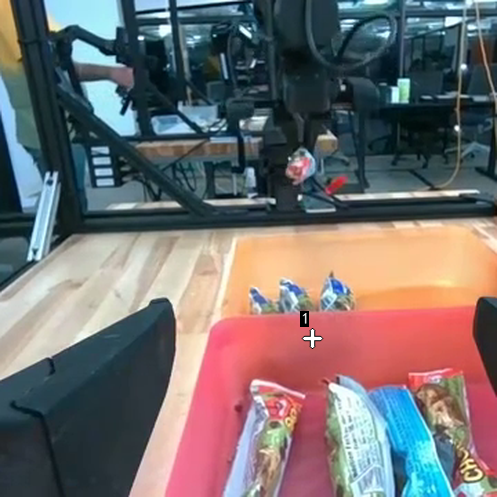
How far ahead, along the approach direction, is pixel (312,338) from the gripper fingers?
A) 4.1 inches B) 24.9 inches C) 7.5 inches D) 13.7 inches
C
